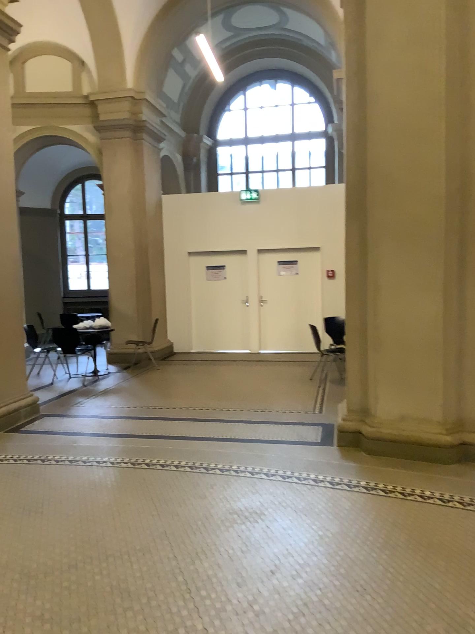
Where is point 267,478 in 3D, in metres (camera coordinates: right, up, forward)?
(0.21, -1.20, 3.89)

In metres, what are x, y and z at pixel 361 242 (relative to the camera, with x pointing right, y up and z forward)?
(1.04, 0.61, 4.49)

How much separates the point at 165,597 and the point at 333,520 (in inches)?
46.2

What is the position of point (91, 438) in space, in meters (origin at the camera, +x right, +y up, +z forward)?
(-1.35, -1.13, 4.85)

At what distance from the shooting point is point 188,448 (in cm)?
457

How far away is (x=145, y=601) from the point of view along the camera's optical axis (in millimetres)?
2467

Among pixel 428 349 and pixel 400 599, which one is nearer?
pixel 400 599

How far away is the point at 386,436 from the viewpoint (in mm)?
4316

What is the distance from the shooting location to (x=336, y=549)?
9.43 ft

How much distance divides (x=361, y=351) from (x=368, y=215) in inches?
45.9

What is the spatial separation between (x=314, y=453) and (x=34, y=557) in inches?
91.5

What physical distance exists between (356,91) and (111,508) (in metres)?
3.66

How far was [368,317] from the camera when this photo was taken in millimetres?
4535

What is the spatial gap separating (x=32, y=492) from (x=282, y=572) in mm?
2007

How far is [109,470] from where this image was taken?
414 cm

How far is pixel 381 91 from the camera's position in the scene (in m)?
4.20

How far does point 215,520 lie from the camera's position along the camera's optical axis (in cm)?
325

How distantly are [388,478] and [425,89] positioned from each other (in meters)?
2.94

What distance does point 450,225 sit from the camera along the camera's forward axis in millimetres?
4051
